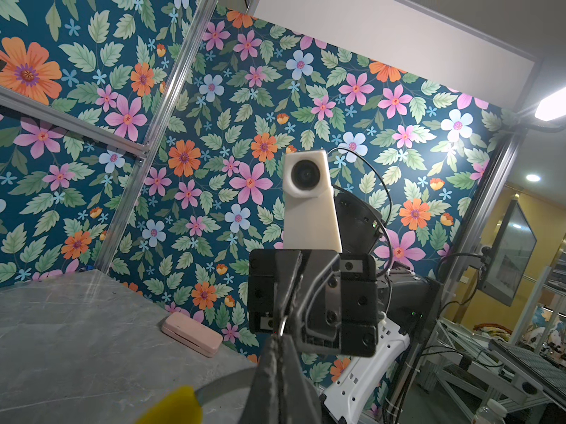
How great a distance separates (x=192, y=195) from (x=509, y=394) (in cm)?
102.1

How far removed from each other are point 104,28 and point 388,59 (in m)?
0.831

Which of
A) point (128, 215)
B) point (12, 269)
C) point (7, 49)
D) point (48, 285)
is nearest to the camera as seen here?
point (7, 49)

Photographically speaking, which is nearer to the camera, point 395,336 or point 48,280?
point 395,336

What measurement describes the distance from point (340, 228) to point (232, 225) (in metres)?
0.577

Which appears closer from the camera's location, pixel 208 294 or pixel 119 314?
pixel 119 314

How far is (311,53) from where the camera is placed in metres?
0.757

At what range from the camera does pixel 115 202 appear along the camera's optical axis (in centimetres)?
79.2

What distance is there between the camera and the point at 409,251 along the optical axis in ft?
2.352

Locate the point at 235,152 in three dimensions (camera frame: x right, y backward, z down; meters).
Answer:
(-0.159, -0.788, -0.184)

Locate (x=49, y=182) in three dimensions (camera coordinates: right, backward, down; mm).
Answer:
(-575, -577, -69)

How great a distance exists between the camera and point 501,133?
2.270 ft

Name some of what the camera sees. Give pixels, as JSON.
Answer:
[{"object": "small split ring", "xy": [283, 324]}]

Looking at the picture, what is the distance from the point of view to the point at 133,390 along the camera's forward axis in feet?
1.510

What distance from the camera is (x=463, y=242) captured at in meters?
0.679

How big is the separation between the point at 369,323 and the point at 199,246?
2.352ft

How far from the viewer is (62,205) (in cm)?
62.8

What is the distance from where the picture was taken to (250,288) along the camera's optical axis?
0.644ft
